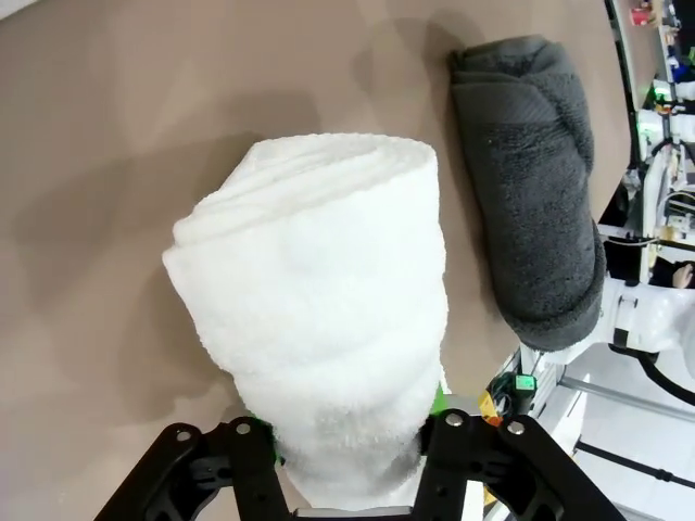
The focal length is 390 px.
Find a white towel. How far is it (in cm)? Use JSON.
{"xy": [305, 268], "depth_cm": 8.5}
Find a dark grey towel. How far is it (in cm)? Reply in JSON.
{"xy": [519, 102], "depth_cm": 16.6}
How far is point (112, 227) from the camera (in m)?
0.116
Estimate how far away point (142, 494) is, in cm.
7.4
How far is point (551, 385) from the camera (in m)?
0.845
